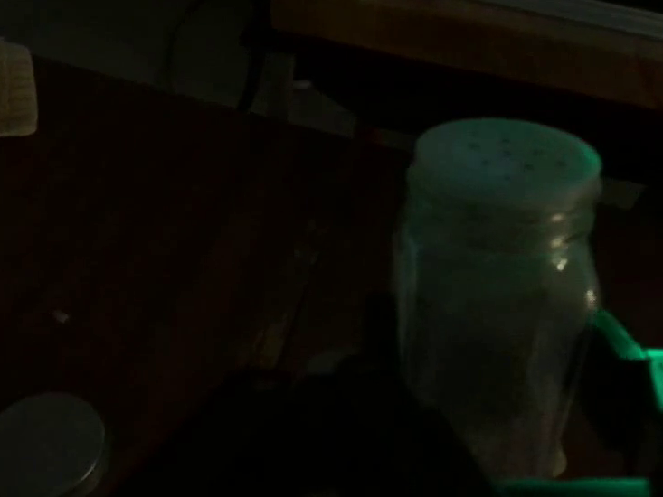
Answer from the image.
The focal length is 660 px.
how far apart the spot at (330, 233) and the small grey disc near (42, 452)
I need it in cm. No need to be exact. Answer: The distance is about 16 cm.
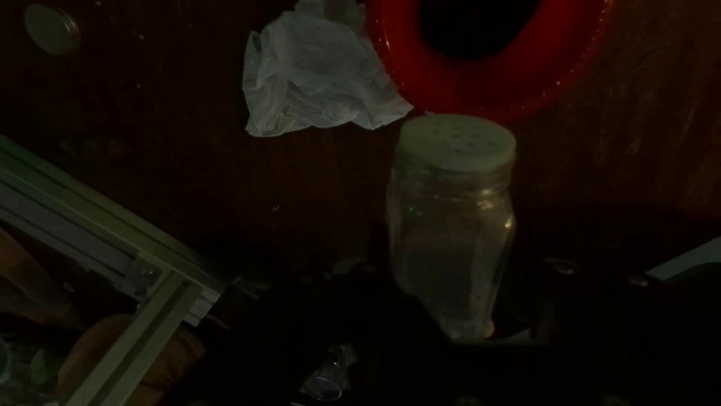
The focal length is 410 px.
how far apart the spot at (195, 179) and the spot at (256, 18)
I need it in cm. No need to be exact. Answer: The distance is about 19 cm.
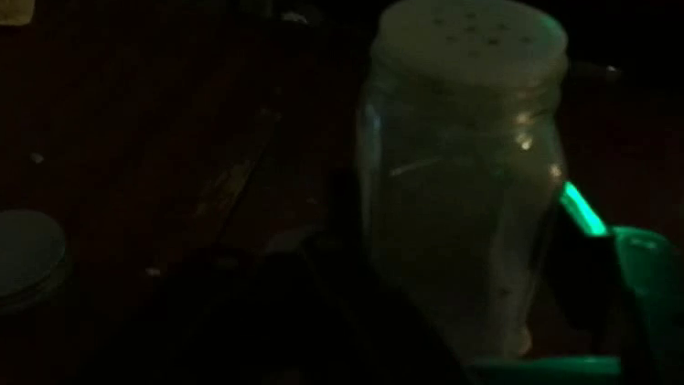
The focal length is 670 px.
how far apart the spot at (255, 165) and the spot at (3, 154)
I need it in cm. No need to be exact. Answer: The distance is about 12 cm.
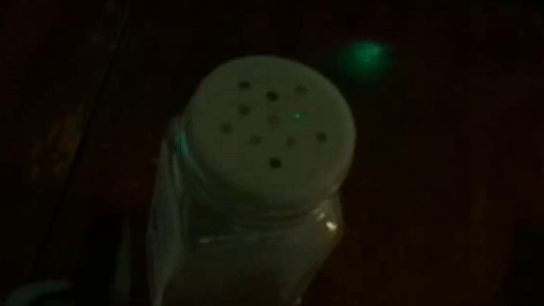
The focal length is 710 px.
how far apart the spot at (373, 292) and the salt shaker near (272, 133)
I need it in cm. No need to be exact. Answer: The distance is about 12 cm.
